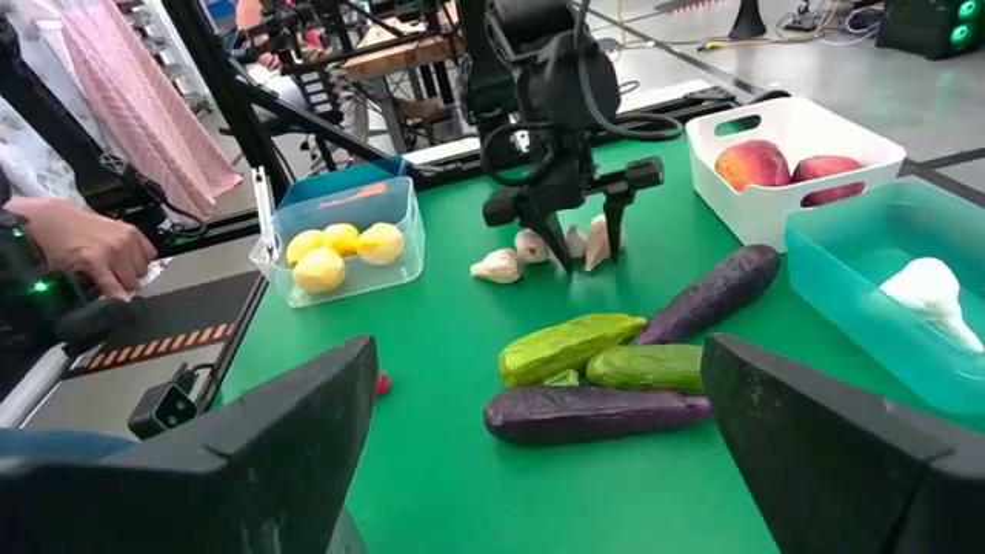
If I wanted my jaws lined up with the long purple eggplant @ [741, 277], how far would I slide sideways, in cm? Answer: Right: 20.0 centimeters
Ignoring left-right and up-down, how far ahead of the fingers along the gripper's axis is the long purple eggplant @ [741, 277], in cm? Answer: 31.8 centimeters
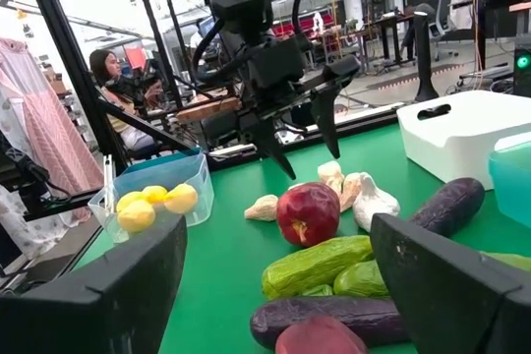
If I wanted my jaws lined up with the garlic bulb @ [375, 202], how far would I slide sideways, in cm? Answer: Right: 14.0 centimeters
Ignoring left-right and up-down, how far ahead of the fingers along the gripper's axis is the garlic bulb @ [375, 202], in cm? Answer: 26.2 centimeters
